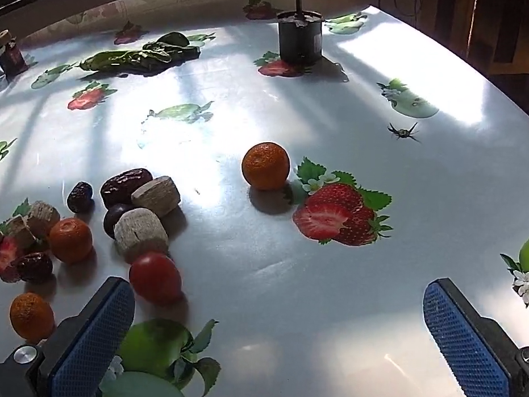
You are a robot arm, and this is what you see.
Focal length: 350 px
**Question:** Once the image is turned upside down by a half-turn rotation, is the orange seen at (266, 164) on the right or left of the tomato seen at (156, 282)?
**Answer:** left

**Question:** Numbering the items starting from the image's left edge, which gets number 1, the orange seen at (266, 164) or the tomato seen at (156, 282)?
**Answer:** the tomato

